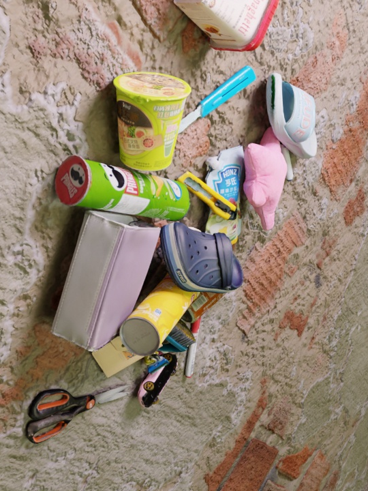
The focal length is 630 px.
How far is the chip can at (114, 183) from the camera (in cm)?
96.5
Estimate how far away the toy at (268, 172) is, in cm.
119.8
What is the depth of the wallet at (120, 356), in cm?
110.4
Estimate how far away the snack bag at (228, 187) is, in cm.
118.4
